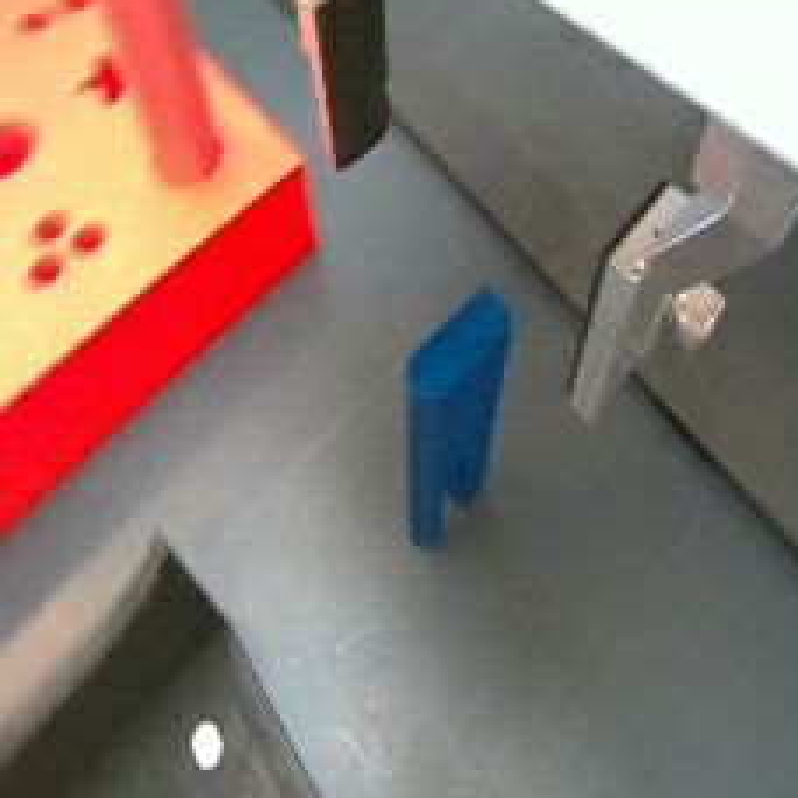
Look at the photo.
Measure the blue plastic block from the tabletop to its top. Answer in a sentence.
In this pose, the height of the blue plastic block is 10.0 centimeters.
